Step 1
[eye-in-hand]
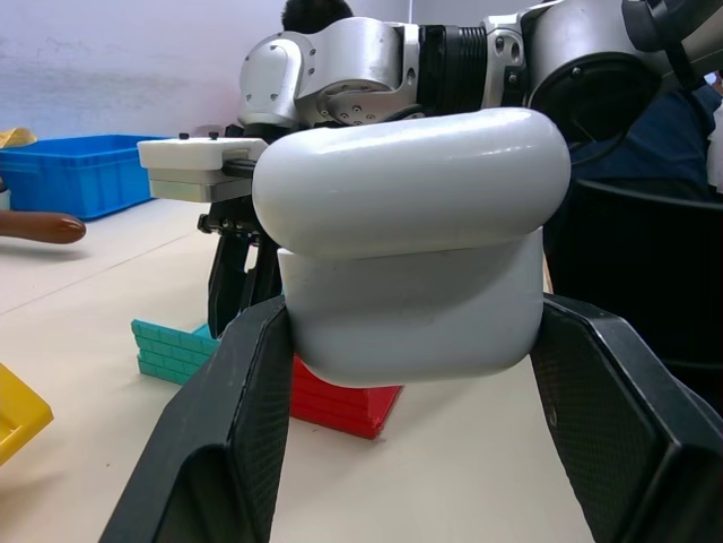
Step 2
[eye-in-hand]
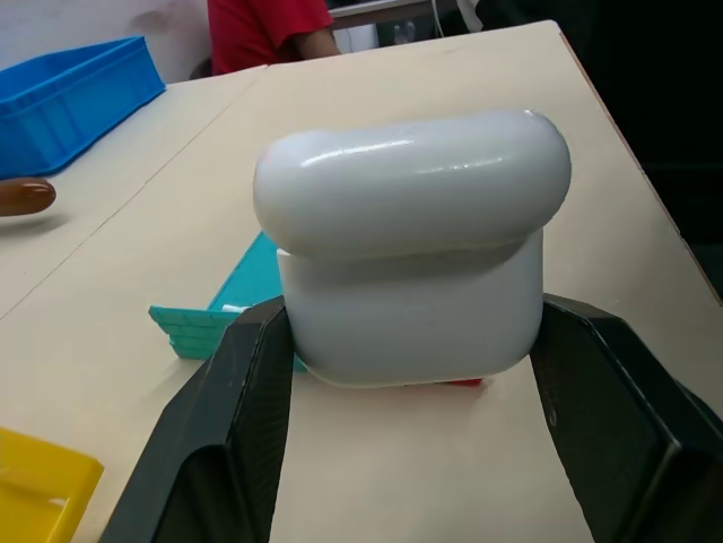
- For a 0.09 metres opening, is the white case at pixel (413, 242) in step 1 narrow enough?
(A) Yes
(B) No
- A
